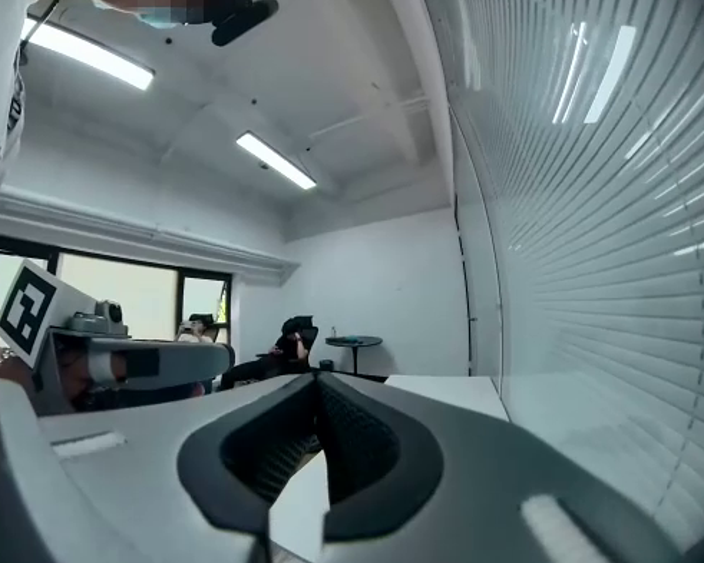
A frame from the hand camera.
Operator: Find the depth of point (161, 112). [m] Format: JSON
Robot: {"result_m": 1.40}
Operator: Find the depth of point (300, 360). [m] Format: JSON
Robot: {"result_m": 2.19}
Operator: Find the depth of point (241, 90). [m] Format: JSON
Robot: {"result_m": 1.56}
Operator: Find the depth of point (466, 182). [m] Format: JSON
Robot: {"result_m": 1.38}
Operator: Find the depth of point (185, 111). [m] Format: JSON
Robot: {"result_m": 1.52}
